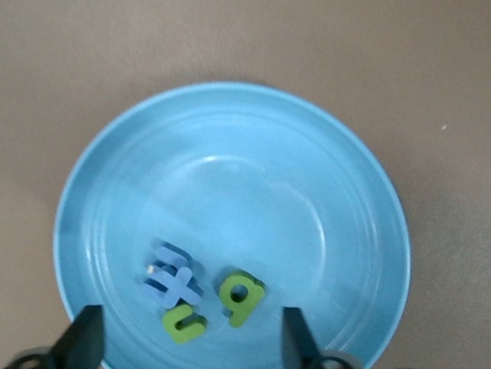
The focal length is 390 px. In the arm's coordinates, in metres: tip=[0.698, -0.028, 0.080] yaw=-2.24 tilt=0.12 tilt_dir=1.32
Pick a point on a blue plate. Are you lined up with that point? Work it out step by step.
Blue plate: at (240, 174)
Spot straight below the gripper: (213, 272)
Gap right in the picture ≈ 0.018 m
Gap up in the picture ≈ 0.060 m
Picture right, in the arm's axes = (cos(yaw), sin(yaw)) = (cos(-2.24), sin(-2.24)) = (-0.620, -0.784)
Picture up, in the arm's axes = (-sin(yaw), cos(yaw)) = (0.784, -0.620)
Move = gap right × picture right + gap up × picture up = 0.018 × (-0.620, -0.784) + 0.060 × (0.784, -0.620) = (0.036, -0.051) m
Target = tip + move = (0.698, -0.028) + (0.036, -0.051) = (0.734, -0.079) m
Length of the move = √(0.036² + (-0.051)²) = 0.062 m
Lined up (within 0.02 m)? 0.062 ≥ 0.02, so no
